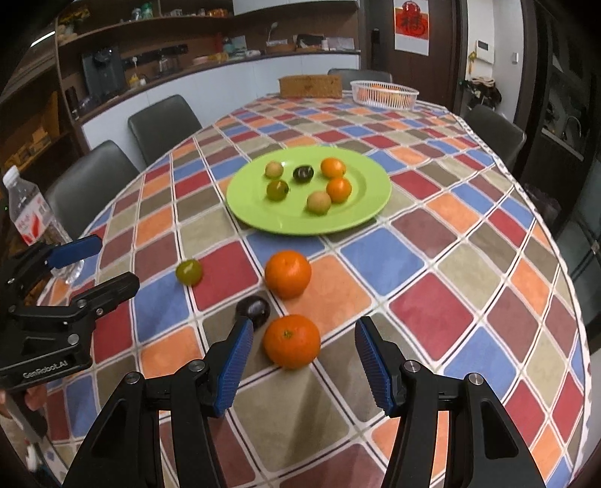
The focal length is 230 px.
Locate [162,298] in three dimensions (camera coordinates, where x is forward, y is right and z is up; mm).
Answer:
(210, -150, -42)

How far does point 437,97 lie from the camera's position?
1.581 m

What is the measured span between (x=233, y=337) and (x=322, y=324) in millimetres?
97

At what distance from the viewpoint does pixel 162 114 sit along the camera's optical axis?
0.799 metres

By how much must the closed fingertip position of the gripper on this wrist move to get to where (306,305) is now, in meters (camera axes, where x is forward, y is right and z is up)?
(0.069, 0.001, -0.004)

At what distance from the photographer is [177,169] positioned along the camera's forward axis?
42.0 centimetres

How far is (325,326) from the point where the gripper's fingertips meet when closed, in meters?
0.060

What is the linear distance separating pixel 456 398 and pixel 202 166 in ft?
1.610

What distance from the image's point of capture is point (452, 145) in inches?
17.16

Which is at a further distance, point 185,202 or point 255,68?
point 255,68

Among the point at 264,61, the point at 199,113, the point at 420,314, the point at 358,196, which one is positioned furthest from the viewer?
the point at 264,61

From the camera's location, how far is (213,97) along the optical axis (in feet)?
3.804

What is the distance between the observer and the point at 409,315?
18.3cm

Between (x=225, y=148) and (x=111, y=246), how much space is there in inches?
12.52

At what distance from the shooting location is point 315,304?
198 millimetres

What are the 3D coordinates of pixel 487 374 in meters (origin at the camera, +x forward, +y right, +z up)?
(0.135, 0.160, -0.100)

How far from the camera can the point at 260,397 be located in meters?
0.148

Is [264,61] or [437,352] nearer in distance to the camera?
[437,352]

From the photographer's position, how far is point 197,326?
18.9cm

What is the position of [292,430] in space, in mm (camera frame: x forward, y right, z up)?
(131, -8, -122)

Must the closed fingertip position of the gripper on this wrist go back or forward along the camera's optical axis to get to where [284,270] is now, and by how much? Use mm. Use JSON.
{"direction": "forward", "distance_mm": 55}

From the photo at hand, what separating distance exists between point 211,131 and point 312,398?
0.701 meters

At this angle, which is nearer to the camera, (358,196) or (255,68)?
(358,196)

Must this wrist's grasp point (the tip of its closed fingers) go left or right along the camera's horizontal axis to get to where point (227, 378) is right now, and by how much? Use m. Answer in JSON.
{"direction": "left", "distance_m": 0.031}

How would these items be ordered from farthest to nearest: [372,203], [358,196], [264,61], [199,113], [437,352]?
1. [264,61]
2. [199,113]
3. [358,196]
4. [372,203]
5. [437,352]

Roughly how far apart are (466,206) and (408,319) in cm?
22.0

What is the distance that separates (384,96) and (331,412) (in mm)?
869
